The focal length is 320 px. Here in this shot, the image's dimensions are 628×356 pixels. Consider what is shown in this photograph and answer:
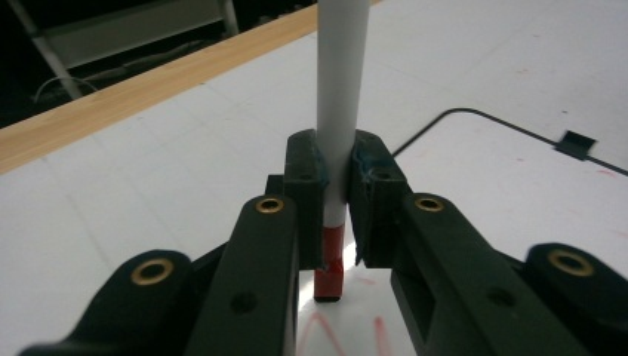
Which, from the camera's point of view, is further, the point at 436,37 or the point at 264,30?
the point at 264,30

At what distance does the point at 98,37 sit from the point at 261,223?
1.56m

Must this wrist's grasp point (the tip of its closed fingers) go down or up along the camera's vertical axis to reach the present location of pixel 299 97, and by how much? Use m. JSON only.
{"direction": "up", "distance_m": 0.057}

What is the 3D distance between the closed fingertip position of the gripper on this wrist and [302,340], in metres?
0.07

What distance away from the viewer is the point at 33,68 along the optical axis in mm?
1154

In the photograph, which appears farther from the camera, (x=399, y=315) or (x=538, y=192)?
(x=538, y=192)

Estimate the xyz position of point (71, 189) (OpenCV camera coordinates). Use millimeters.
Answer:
(-143, 6, 188)

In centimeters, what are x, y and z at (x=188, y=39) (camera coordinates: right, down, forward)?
(-58.6, -65.0, 149.5)

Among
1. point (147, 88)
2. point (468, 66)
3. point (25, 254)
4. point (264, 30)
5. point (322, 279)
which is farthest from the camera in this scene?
point (264, 30)

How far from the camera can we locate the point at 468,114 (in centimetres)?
21.4

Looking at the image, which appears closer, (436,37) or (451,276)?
(451,276)

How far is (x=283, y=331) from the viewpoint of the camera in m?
0.05

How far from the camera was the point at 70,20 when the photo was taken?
1.16m

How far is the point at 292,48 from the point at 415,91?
0.13 meters

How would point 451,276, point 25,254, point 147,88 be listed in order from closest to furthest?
point 451,276, point 25,254, point 147,88

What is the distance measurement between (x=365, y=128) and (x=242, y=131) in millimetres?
83

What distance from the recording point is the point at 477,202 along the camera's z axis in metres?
0.16

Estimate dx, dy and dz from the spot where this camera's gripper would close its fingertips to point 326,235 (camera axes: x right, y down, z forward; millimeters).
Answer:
(0, 24, 5)

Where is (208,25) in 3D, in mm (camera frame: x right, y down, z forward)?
(-503, -722, 1516)

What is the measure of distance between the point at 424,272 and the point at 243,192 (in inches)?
5.15

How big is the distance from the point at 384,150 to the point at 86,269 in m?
0.15

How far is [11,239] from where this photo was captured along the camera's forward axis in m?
0.16

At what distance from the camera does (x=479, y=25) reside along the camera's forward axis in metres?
0.32

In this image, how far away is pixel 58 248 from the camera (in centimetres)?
16.0

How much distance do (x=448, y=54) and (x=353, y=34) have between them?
24.1cm

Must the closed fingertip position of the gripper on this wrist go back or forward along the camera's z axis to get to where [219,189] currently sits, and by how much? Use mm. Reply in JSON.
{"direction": "forward", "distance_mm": 75}

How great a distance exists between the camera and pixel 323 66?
0.09m
